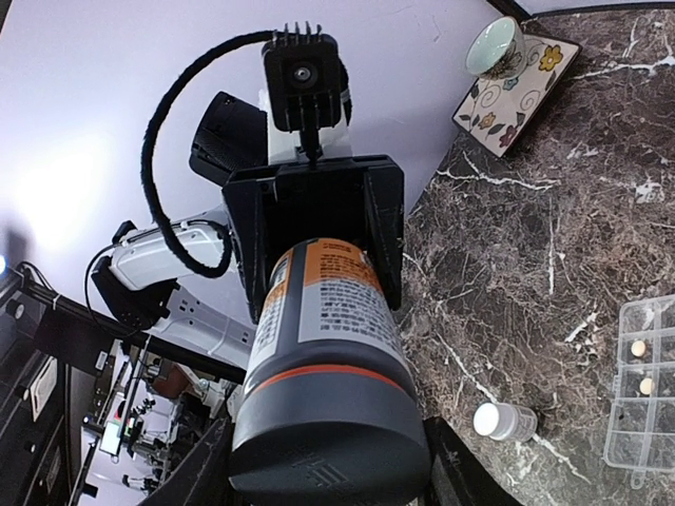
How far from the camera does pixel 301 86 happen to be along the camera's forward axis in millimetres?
162

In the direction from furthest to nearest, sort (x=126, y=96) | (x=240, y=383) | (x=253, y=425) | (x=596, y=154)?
(x=240, y=383), (x=126, y=96), (x=596, y=154), (x=253, y=425)

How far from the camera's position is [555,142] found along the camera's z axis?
1.220 ft

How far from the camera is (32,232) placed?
62.6 centimetres

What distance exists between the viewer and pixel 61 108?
529 mm

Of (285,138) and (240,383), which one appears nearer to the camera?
(285,138)

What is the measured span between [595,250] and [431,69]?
0.468m

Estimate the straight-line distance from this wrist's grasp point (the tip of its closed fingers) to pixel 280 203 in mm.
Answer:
134

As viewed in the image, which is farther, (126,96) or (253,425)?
(126,96)

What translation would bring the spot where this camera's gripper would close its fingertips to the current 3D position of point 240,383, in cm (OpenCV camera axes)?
(-22.0, 27.6, 76.6)

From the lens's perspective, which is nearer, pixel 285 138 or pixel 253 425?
pixel 253 425

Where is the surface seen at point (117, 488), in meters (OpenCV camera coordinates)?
(-2.037, 2.276, 2.584)

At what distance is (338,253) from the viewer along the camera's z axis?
14.7 centimetres

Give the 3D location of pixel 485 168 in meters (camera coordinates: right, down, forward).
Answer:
(0.234, -0.127, 0.490)

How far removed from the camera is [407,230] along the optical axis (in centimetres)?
64.5

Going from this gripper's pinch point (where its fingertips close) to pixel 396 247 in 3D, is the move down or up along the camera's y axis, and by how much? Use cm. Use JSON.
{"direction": "up", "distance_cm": 5.5}

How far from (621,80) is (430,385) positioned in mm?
442

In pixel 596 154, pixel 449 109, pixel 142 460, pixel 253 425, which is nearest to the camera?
pixel 253 425

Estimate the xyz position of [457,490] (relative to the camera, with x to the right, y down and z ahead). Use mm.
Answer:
(28, 50, 62)

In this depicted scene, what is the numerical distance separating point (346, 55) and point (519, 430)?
607 mm

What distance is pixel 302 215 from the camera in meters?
0.202

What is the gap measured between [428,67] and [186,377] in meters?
1.418

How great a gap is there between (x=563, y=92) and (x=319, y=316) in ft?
1.567

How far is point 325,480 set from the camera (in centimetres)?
7.4

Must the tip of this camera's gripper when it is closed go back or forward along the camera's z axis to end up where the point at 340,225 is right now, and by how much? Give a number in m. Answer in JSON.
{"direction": "forward", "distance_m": 0.113}

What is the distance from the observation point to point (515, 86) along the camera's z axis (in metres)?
0.468

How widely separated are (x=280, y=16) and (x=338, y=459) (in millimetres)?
650
